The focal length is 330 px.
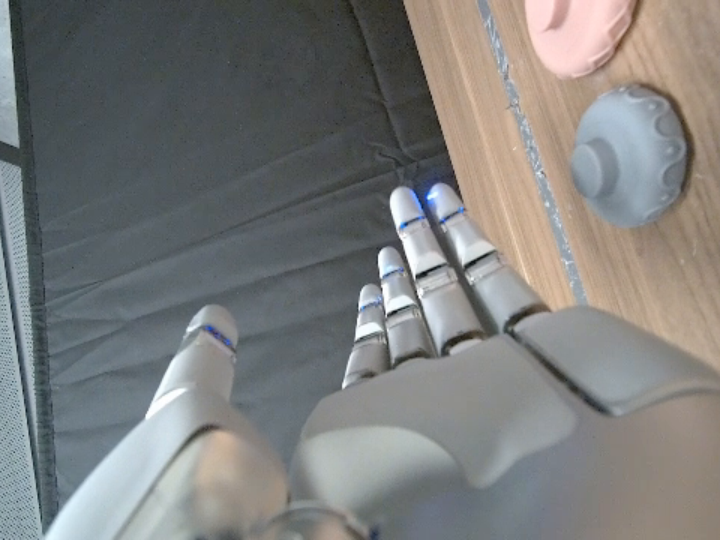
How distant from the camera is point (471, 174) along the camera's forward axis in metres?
0.443

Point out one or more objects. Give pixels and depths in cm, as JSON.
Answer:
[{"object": "grey-blue disc", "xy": [626, 138], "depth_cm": 14.5}]

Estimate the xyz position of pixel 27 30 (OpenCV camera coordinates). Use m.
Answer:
(-0.773, -0.511, 0.794)

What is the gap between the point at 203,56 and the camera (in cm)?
68.3

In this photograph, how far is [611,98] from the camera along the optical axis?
0.152 metres

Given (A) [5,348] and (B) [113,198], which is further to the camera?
(A) [5,348]

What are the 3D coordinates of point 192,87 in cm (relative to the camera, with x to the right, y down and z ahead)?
(-33.4, -33.4, 67.7)

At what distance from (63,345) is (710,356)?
2.930 feet

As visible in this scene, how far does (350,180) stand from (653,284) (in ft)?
1.537

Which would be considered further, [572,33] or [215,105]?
[215,105]

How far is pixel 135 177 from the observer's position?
67.2 centimetres

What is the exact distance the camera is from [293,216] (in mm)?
595

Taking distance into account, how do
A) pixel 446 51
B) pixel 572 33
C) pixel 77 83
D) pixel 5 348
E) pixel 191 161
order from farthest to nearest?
pixel 5 348, pixel 77 83, pixel 191 161, pixel 446 51, pixel 572 33

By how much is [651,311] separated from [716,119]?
0.095 meters

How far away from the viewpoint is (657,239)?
0.162 metres

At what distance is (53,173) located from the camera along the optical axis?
2.349 ft

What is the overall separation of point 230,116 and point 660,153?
2.212 feet

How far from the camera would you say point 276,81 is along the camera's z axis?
0.640 metres
